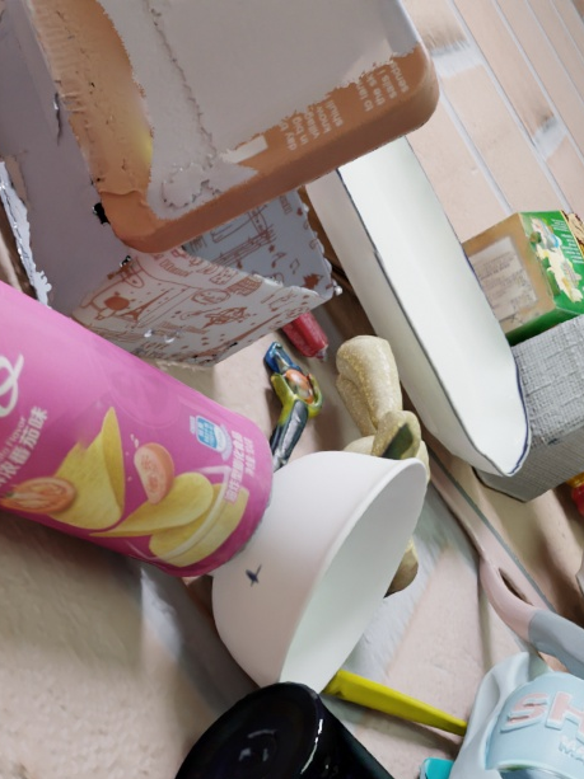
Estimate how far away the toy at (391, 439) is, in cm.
60.2
